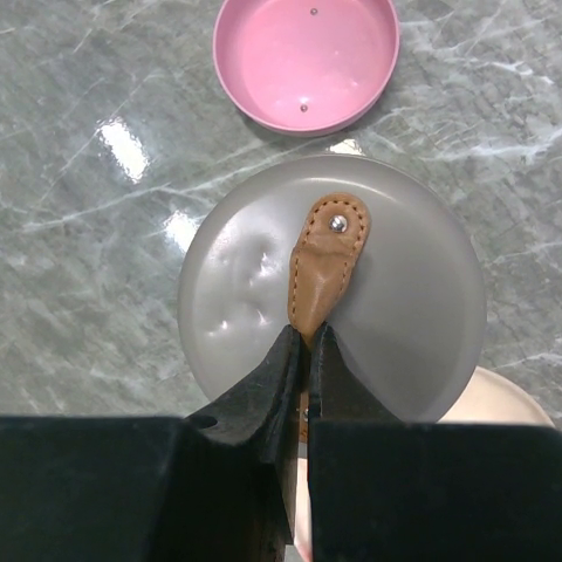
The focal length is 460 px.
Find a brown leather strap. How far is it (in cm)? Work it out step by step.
Pixel: (326, 252)
Edge pixels: (296, 328), (349, 194)
Apparent span = √((349 − 296)² + (328 − 194)²) = 144 px
True span ≈ 4.4 cm
Depth = focal length × true span ÷ apparent span = 460 × 4.4 ÷ 144 = 14.1 cm
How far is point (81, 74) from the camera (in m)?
0.31
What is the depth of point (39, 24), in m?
0.31
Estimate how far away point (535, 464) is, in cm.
3.2
